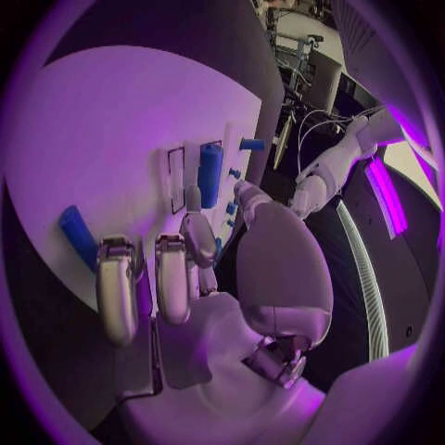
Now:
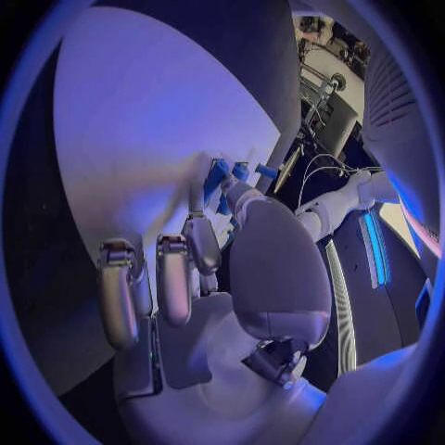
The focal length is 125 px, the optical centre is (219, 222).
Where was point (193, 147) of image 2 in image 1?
[148, 141]
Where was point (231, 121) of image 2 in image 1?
[189, 99]
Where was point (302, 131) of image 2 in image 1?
[289, 97]
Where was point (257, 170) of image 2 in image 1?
[242, 145]
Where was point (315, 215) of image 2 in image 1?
[318, 178]
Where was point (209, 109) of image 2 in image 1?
[154, 95]
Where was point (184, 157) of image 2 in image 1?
[140, 155]
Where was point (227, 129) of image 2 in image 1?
[187, 108]
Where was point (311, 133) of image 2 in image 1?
[298, 96]
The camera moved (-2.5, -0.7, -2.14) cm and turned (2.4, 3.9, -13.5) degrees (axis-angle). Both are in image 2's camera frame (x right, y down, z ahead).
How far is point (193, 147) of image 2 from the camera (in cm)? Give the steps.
Same point in image 1: (148, 141)
Lens distortion: too large to triangulate
Estimated depth ≈ 10.0 cm
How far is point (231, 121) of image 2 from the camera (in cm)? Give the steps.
Same point in image 1: (189, 99)
Lens distortion: too large to triangulate
Estimated depth ≈ 11.7 cm
